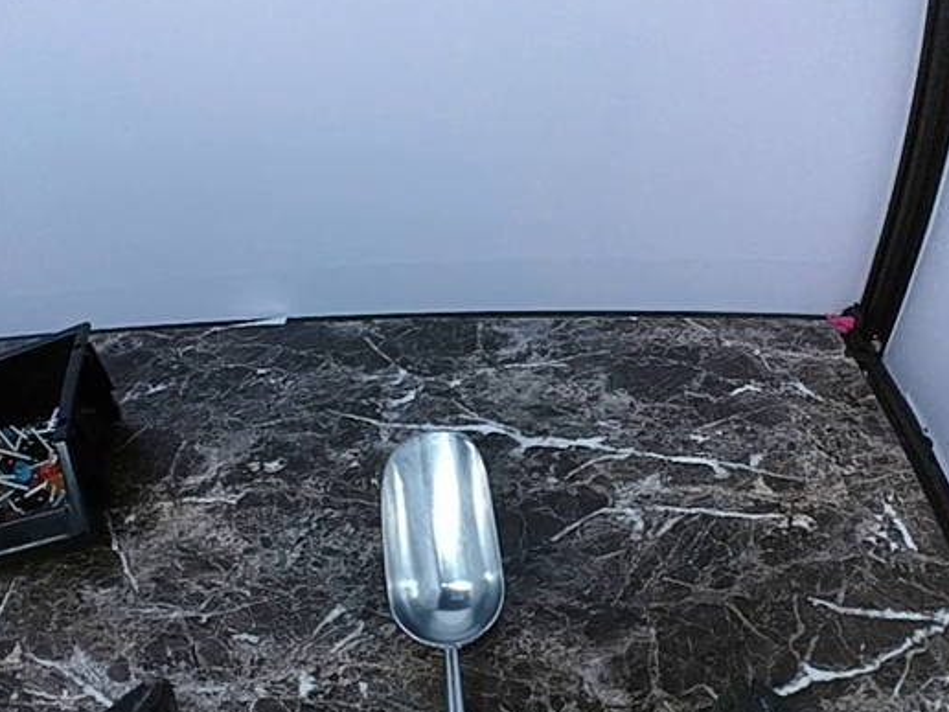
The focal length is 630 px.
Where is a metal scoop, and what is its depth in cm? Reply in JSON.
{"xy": [442, 538], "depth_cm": 30.3}
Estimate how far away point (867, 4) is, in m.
0.340
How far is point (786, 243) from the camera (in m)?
0.483
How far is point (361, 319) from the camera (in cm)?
54.4
